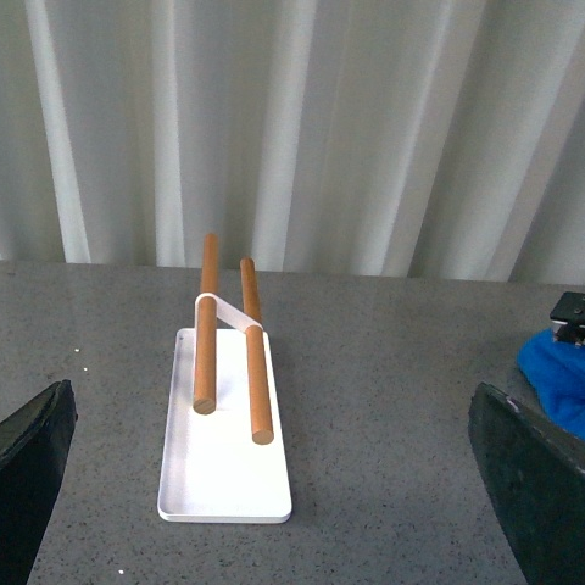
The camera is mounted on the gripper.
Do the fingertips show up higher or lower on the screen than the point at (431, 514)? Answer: higher
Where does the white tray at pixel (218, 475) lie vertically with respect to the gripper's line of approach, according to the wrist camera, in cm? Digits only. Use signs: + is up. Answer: -26.2
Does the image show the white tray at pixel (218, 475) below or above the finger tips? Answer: below
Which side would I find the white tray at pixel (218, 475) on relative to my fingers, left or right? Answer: left
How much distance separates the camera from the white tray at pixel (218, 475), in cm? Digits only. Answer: 40.7
